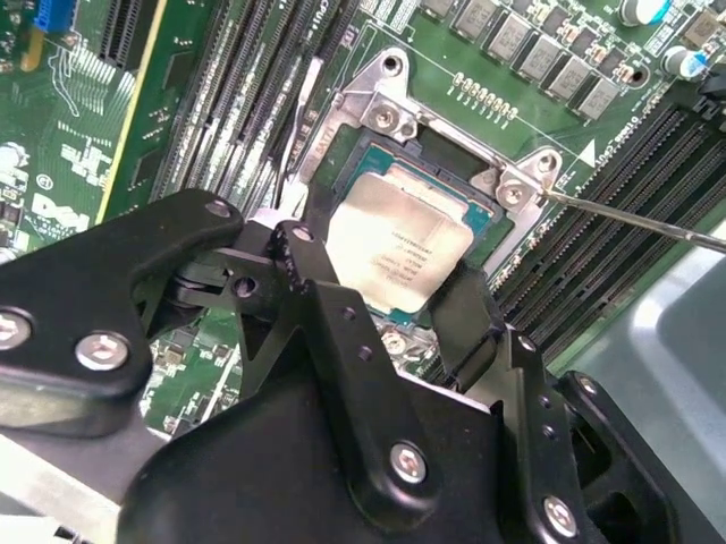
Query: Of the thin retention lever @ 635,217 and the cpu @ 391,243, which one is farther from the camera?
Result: The cpu.
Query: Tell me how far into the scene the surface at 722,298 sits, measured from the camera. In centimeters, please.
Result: 14.3 centimeters.
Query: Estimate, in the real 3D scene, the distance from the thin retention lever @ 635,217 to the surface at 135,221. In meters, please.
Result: 0.112 meters.
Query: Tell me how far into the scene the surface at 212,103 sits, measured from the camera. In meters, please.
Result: 0.134 meters.
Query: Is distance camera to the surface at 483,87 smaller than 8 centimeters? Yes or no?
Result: No.
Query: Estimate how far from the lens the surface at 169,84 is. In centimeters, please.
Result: 11.7 centimeters.
